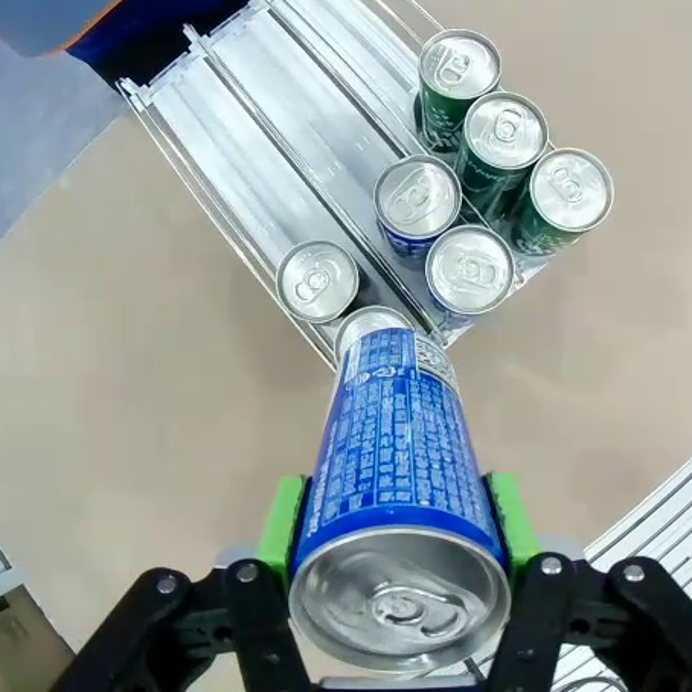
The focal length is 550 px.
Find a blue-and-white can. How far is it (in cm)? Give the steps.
Position in the image: (416, 192)
Endpoints: (386, 237), (445, 164)
Size in pixels = √((445 - 386)² + (237 - 164)²) = 94 px
Actual size ≈ 5.6 cm
Distance = focal length · actual size / size in pixels = 550 · 5.6 / 94 = 32.8 cm
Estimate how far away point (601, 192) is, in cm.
31.0
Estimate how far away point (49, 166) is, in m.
1.409
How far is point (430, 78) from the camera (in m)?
0.316
